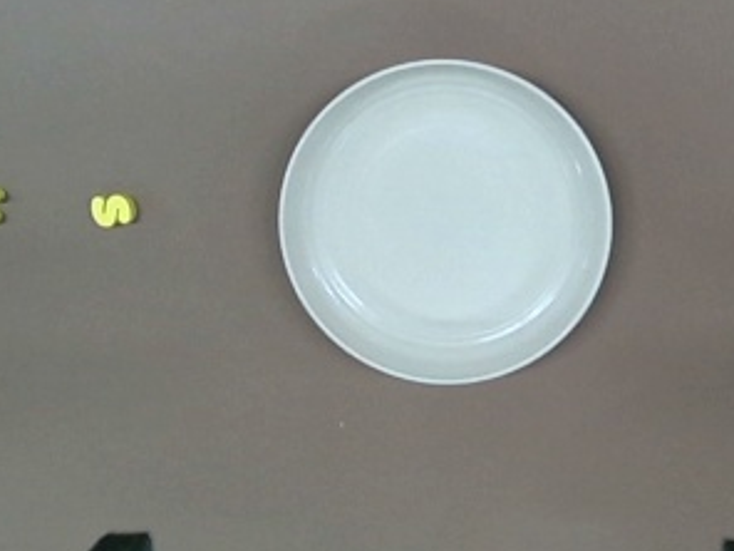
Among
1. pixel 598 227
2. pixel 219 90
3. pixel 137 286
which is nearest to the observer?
pixel 598 227

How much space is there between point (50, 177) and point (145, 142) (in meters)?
0.066

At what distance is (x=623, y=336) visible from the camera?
0.598m

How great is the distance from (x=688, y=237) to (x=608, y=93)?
10.2 centimetres

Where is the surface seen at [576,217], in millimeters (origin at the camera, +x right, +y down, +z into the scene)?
(127, -35, 570)

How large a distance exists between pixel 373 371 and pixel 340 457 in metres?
0.066

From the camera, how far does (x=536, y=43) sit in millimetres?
558

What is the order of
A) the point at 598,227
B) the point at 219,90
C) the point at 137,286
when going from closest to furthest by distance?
the point at 598,227 < the point at 219,90 < the point at 137,286

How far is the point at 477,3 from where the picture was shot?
0.558m

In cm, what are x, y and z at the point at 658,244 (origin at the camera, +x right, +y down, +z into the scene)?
(18.1, -1.9, 57.8)

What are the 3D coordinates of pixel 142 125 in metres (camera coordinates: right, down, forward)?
(-0.136, -0.094, 0.613)

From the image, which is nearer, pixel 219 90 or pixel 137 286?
pixel 219 90

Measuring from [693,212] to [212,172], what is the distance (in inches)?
11.79

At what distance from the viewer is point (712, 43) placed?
54.0cm

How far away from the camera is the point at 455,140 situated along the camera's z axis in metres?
0.576

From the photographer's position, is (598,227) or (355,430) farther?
(355,430)

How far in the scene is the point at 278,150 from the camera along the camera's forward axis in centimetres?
60.3

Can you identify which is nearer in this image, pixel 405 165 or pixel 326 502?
pixel 405 165

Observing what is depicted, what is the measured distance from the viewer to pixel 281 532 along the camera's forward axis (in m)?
0.677

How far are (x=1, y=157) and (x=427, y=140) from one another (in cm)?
27.0

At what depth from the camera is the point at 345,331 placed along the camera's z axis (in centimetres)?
60.9

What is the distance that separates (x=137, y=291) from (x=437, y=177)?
0.688ft

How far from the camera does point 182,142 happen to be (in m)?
0.612
